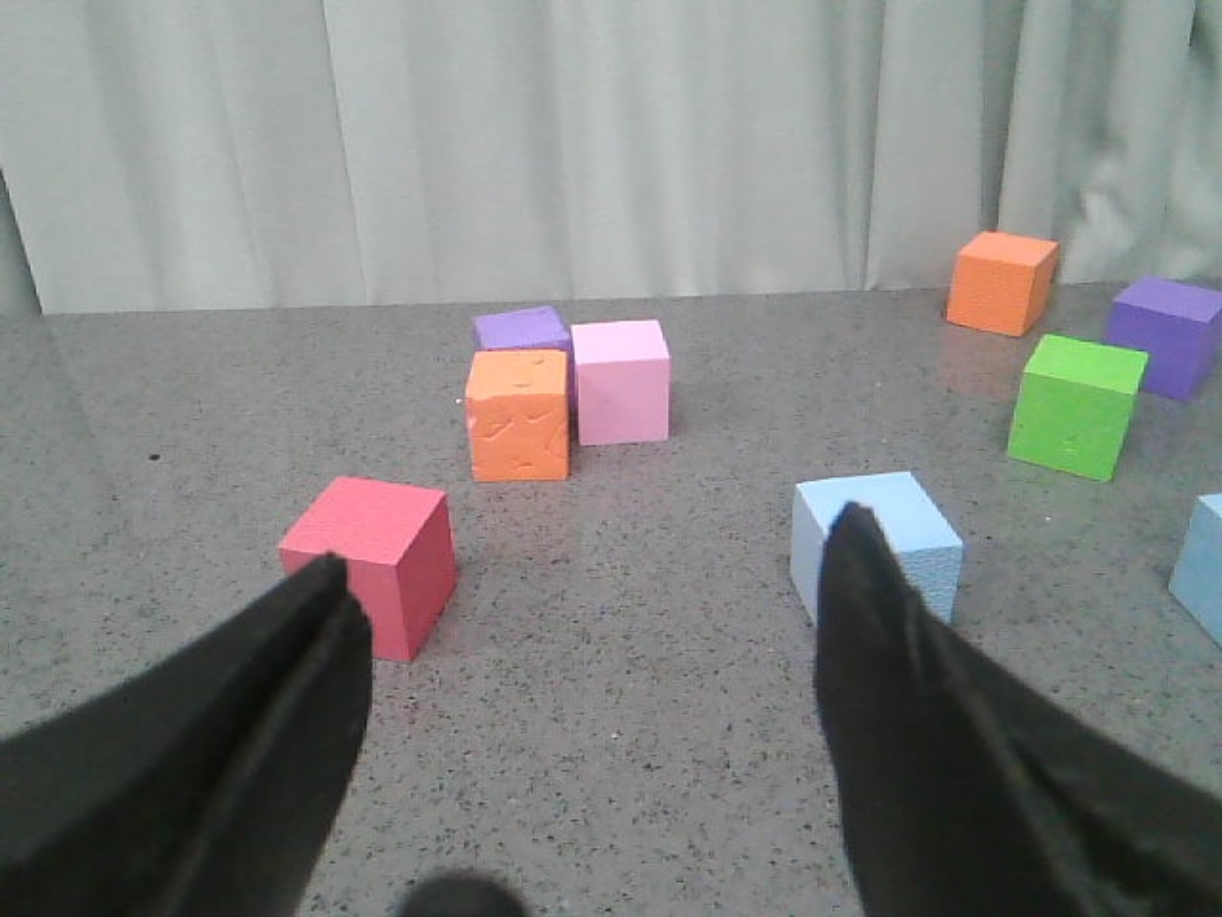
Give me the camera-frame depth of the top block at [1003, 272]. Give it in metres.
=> 0.724 m
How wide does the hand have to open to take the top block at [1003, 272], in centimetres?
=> 7.4 cm
